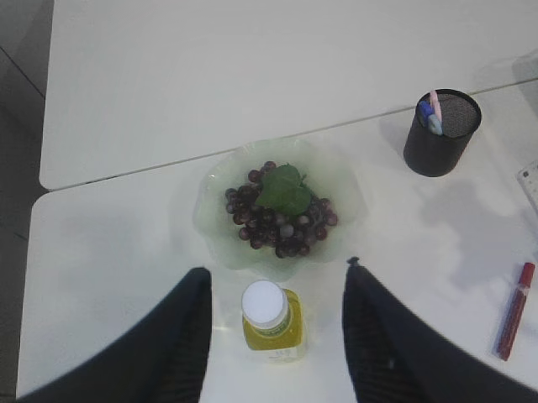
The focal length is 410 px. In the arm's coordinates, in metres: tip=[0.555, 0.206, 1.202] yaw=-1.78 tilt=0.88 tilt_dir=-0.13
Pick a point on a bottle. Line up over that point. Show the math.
Bottle: pixel (269, 319)
Where the gripper would land: (306, 390)
Error right in the image ~ -0.027 m
Error up in the image ~ 0.043 m
Image right, in the arm's axes = (cos(yaw), sin(yaw)) = (cos(-1.78), sin(-1.78)) = (-0.208, -0.978)
Image up, in the arm's axes = (-sin(yaw), cos(yaw)) = (0.978, -0.208)
Move = error right * image right + error up * image up = -0.027 * (-0.208, -0.978) + 0.043 * (0.978, -0.208) = (0.048, 0.017) m
Target = tip + move = (0.555, 0.206) + (0.048, 0.017) = (0.603, 0.223) m
Distance to move = sqrt(0.048**2 + 0.017**2) = 0.051 m
Already lined up (within 0.02 m)? 0.051 >= 0.02, so no
